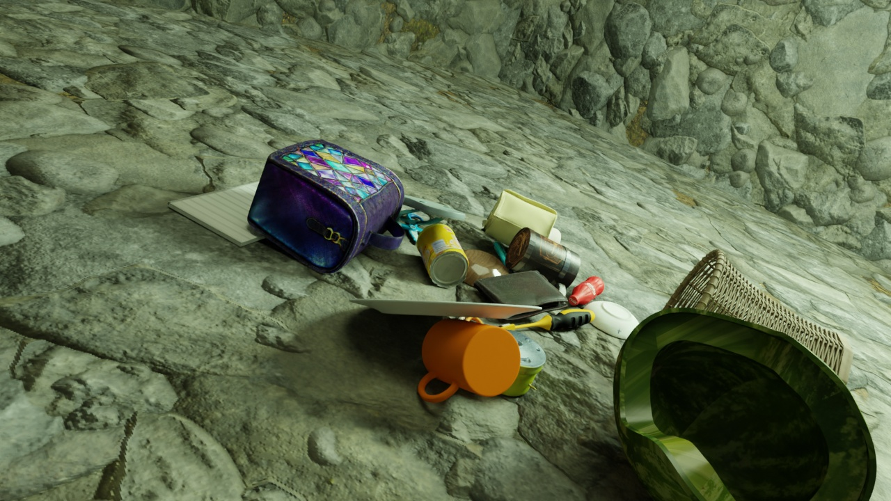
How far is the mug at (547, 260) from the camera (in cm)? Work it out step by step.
Opposite edges: (509, 244), (575, 278)
Physical size across the line of sight ≈ 13.0 cm
Size in pixels = sqrt((575 - 509)^2 + (278 - 244)^2) = 74 px
Focal length ≈ 640 px
Distance = focal length * physical size / size in pixels = 640 * 13.0 / 74 = 112.4 cm
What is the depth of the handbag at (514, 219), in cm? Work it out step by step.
Opposite edges: (491, 210), (548, 236)
Physical size across the line of sight ≈ 11.9 cm
Size in pixels = sqrt((548 - 491)^2 + (236 - 210)^2) = 63 px
Distance = focal length * physical size / size in pixels = 640 * 11.9 / 63 = 120.9 cm
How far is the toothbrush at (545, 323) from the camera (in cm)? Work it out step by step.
Opposite edges: (504, 329), (594, 313)
Physical size across the line of sight ≈ 14.2 cm
Size in pixels = sqrt((594 - 504)^2 + (329 - 313)^2) = 91 px
Distance = focal length * physical size / size in pixels = 640 * 14.2 / 91 = 99.9 cm
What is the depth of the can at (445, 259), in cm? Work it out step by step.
Opposite edges: (430, 225), (456, 285)
Physical size across the line of sight ≈ 10.7 cm
Size in pixels = sqrt((456 - 430)^2 + (285 - 225)^2) = 65 px
Distance = focal length * physical size / size in pixels = 640 * 10.7 / 65 = 105.4 cm
